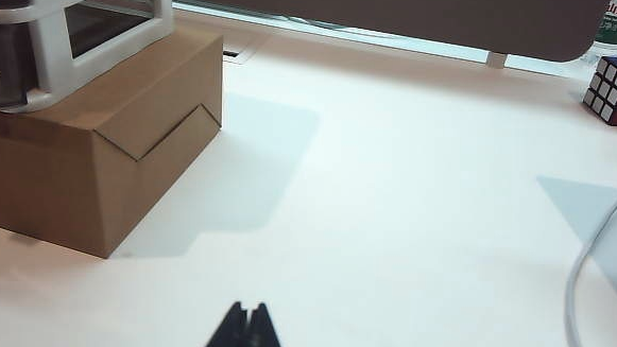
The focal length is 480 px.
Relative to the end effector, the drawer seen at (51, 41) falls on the left.
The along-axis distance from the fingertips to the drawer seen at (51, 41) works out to 17.8cm.
